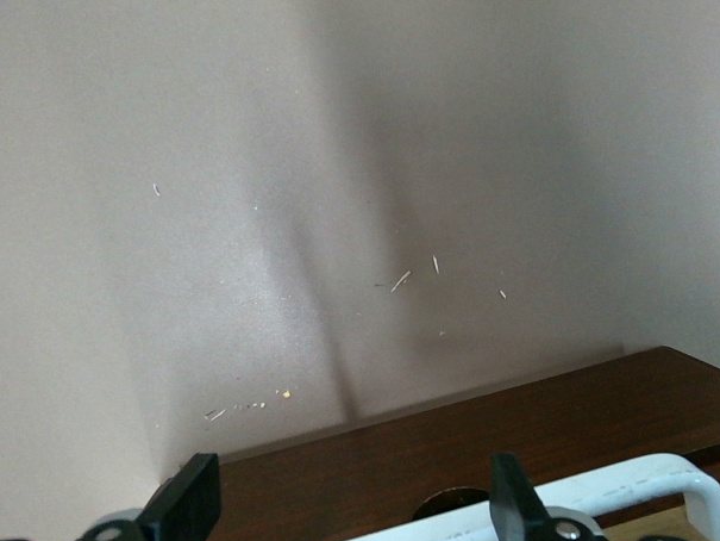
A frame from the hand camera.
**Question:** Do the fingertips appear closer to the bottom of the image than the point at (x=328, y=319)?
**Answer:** yes

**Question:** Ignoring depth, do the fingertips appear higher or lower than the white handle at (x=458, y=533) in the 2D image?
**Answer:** higher

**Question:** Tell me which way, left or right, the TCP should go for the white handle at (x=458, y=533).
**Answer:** right

